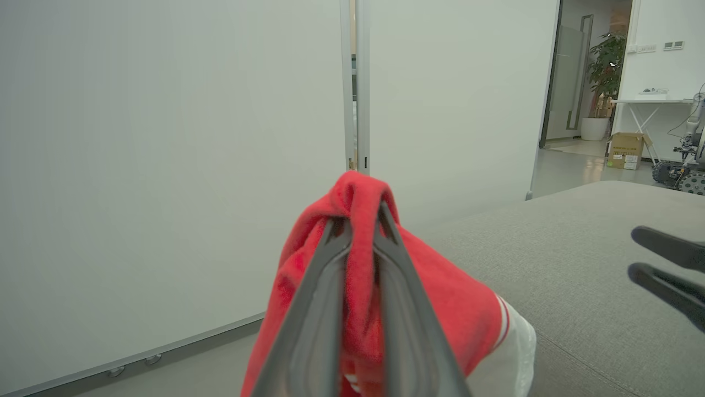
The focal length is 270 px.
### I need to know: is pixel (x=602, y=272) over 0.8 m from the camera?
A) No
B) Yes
A

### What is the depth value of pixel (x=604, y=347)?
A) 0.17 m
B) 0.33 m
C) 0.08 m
B

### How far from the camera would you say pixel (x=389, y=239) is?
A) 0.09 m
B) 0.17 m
A

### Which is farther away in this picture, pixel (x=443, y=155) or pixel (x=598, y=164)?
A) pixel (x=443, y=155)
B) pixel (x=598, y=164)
B

